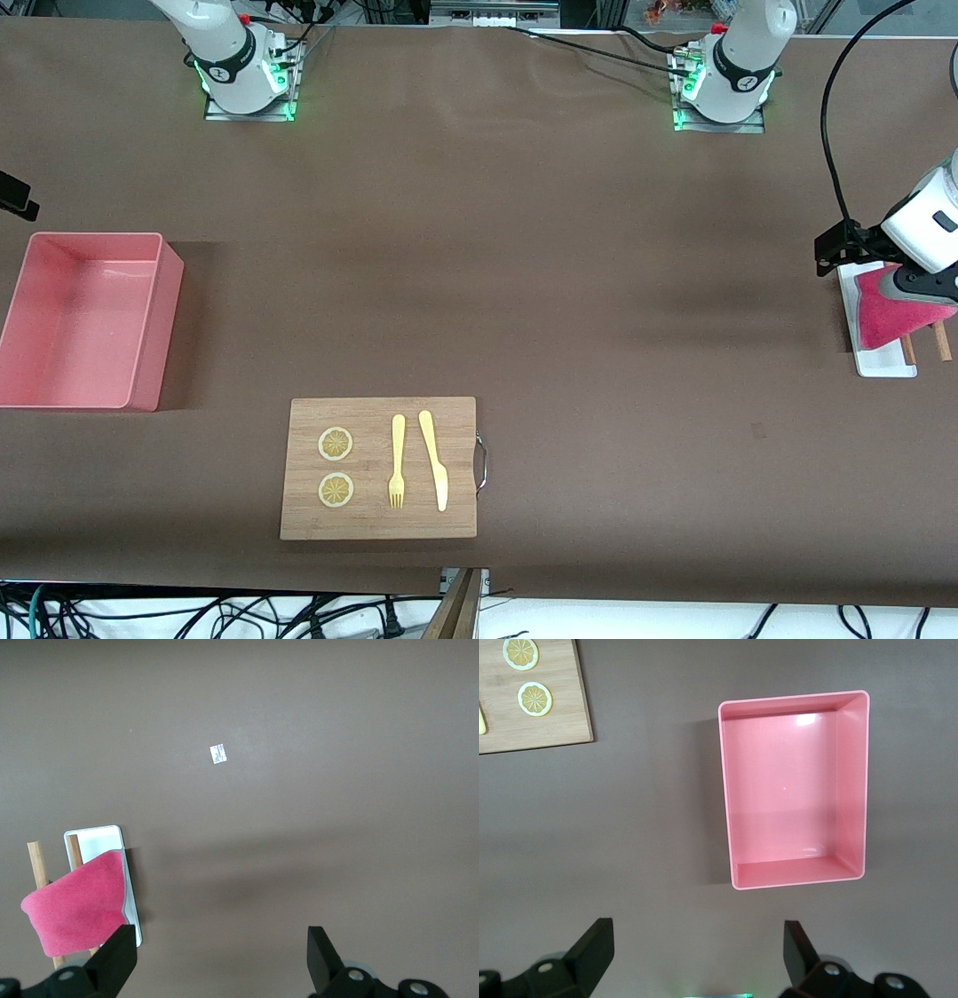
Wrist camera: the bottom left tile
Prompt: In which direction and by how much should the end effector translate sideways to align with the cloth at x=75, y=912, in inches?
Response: left by 9.5in

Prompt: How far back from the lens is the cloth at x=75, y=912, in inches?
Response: 17.0in

